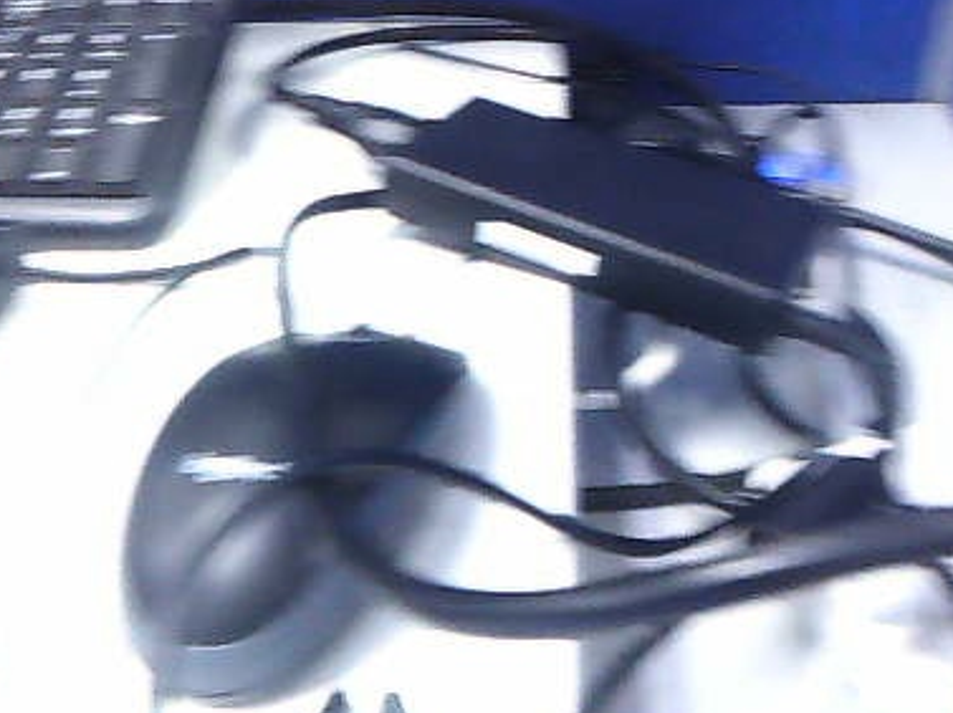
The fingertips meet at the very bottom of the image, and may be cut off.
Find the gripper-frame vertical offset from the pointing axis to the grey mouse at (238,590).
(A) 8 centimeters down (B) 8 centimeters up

(A)

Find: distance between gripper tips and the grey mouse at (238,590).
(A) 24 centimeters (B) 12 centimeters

(B)

